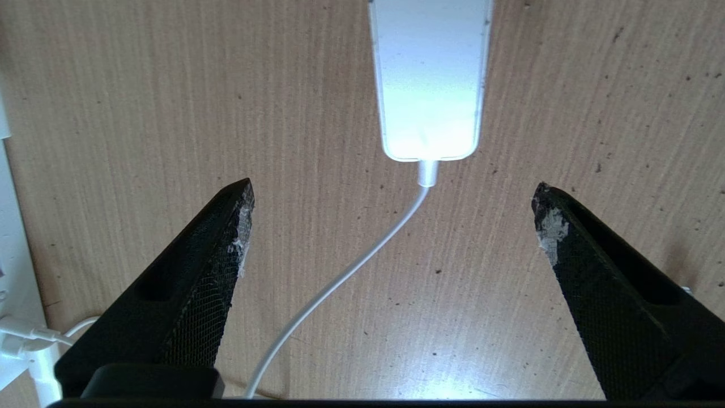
Q1. What distance separates point (x=558, y=254) from the adapter near (x=431, y=85) in m?
A1. Roughly 0.057 metres

Q2. What's the distance to the table near (x=142, y=113) from the camera position in m?
A2. Roughly 0.166 metres

Q3. Work out how far the adapter near (x=431, y=85) is from the camera's viewpoint. Answer in m.
A3. Roughly 0.096 metres

